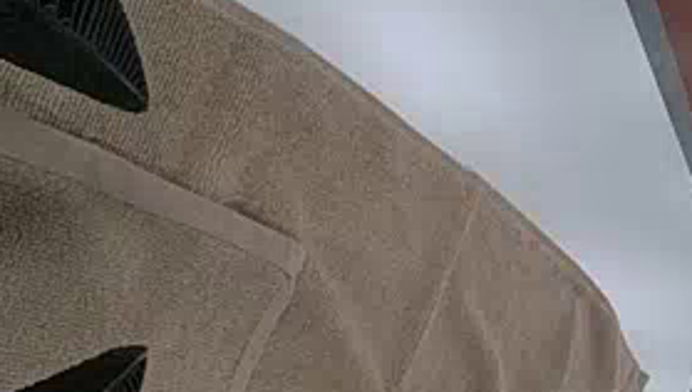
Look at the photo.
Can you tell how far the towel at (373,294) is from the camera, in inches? 12.6
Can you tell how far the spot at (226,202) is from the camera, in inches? 10.0
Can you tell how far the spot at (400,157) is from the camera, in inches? 12.7
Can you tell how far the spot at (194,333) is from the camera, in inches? 9.9
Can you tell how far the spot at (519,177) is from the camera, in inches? 16.1
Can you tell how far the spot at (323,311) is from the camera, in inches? 11.7
